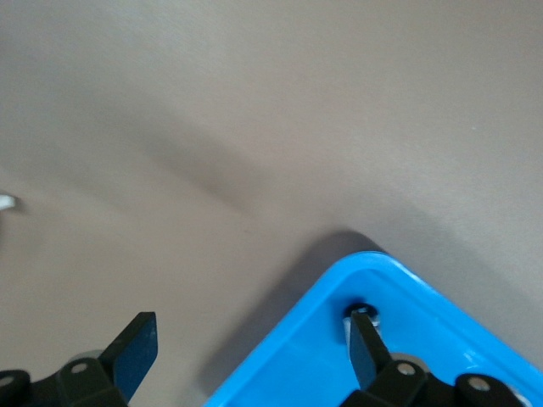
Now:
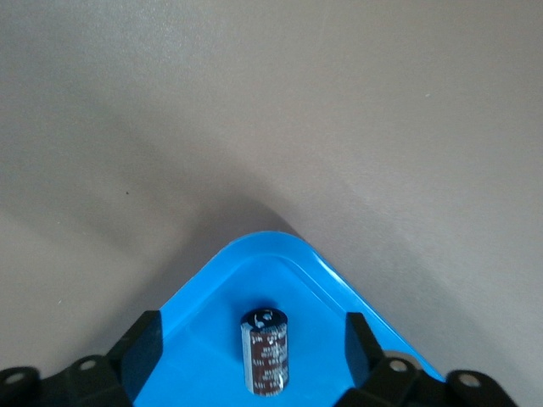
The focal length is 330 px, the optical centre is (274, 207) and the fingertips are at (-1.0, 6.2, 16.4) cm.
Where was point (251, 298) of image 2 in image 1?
[347, 297]
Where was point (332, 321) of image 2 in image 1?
[412, 308]
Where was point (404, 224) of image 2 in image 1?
[461, 228]
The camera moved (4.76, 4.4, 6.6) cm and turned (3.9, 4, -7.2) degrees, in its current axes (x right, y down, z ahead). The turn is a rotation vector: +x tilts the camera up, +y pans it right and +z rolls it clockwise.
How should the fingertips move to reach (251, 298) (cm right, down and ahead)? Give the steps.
Same point in image 1: (347, 297)
Lens distortion: small
Without the rotation = (347, 297) rotated by (-3.9, -4, 7.2) degrees = (311, 328)
Disparity in x = 311 − 251 = 60 px
Pixels from centre = 311 − 274 = 37 px
Depth = (focal length × move right − pixels from centre × move ahead) ÷ disparity = (330 × 4.76 − 37 × 6.6) ÷ 60 = (1570.8 − 244.2) ÷ 60 = 1326.6 ÷ 60 = 22.1 cm
Right of the camera = (x − centre x) × depth ÷ focal length = (251 − 274) × 22.1 ÷ 330 = -1.5 cm
Down from the camera = (y − centre y) × depth ÷ focal length = (298 − 207) × 22.1 ÷ 330 = 6.1 cm
From the fingertips = (right, down, depth) − fingertips = (-1.5, 6.1, 22.1) − (-1.0, 6.2, 16.4) = (-0.5, -0.1, 5.7) cm
Between the fingers? no
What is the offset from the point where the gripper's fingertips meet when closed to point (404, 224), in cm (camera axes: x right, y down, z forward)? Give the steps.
Same point in image 1: (461, 228)
Lens distortion: small
Without the rotation = (461, 228) rotated by (-3.9, -4, 7.2) degrees = (428, 271)
Disparity in y = 271 − 224 = 47 px
Pixels from centre = 271 − 207 = 64 px
Depth = (focal length × move down − pixels from centre × move ahead) ÷ disparity = (330 × 4.4 − 64 × 6.6) ÷ 47 = (1452 − 422.4) ÷ 47 = 1029.6 ÷ 47 = 21.9 cm
Right of the camera = (x − centre x) × depth ÷ focal length = (404 − 274) × 21.9 ÷ 330 = 8.6 cm
Down from the camera = (y − centre y) × depth ÷ focal length = (224 − 207) × 21.9 ÷ 330 = 1.1 cm
From the fingertips = (right, down, depth) − fingertips = (8.6, 1.1, 21.9) − (-1.0, 6.2, 16.4) = (9.6, -5.1, 5.5) cm
Between the fingers? no
